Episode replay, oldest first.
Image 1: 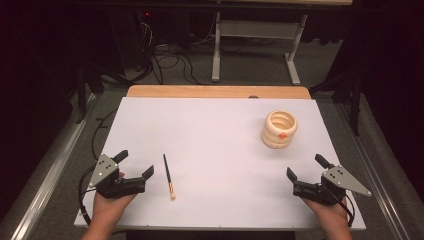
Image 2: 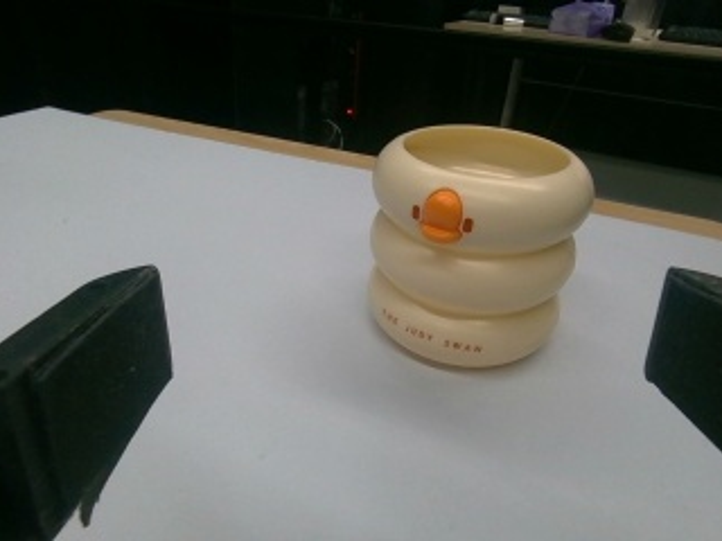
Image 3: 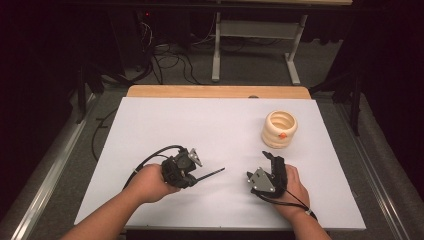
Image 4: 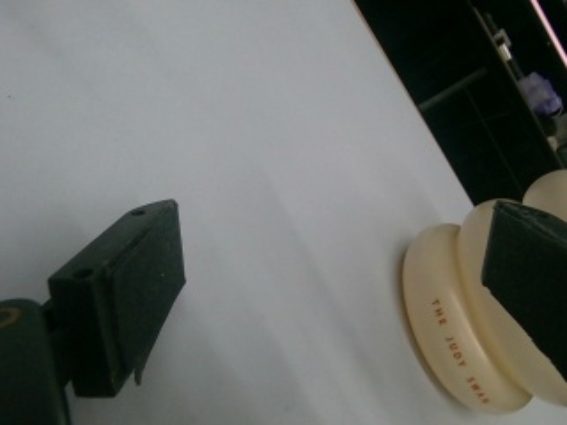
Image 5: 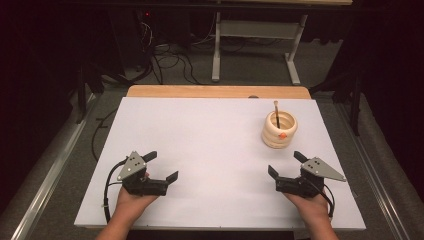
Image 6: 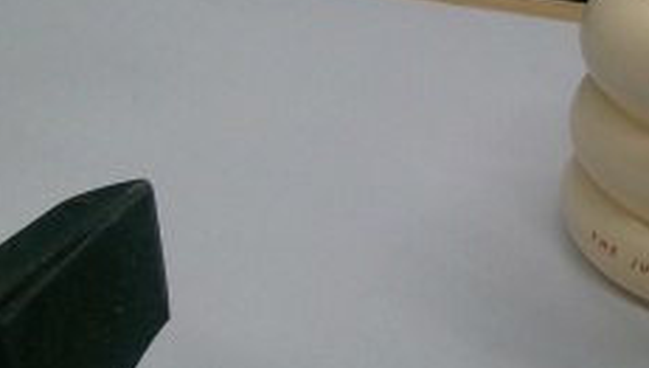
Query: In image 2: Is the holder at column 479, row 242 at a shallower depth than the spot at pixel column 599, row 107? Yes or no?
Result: Yes
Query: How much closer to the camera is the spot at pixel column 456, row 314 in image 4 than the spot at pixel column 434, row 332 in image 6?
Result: 3.7 centimetres
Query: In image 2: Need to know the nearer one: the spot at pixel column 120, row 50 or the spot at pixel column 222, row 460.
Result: The spot at pixel column 222, row 460
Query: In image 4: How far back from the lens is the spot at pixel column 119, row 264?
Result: 6.4 centimetres
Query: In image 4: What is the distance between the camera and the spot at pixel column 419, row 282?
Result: 18.2 centimetres
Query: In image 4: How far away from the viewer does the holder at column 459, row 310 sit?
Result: 16.5 centimetres
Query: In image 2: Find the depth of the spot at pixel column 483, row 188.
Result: 19.5 centimetres
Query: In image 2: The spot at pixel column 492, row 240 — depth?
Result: 19.9 centimetres
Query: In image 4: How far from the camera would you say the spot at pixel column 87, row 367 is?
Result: 6.2 centimetres
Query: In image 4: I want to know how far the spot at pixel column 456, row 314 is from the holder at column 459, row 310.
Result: 0.2 centimetres
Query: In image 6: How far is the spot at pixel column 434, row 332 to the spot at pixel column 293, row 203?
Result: 9.5 centimetres
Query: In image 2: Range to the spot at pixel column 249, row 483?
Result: 18.8 centimetres
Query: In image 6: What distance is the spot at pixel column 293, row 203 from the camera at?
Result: 27.2 centimetres
